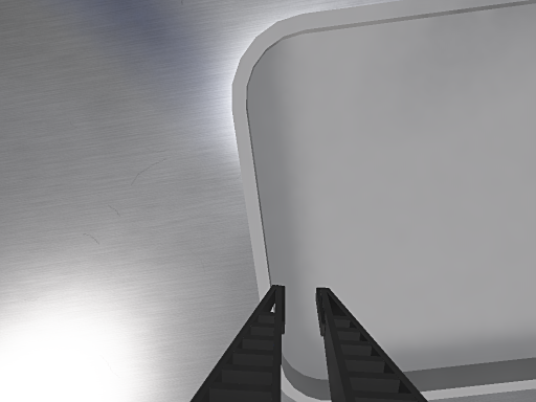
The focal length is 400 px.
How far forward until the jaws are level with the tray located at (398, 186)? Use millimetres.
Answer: 56 millimetres
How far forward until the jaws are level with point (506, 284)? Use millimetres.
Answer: 58 millimetres
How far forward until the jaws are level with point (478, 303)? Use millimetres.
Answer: 58 millimetres
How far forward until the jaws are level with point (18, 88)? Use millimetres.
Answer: 50 millimetres
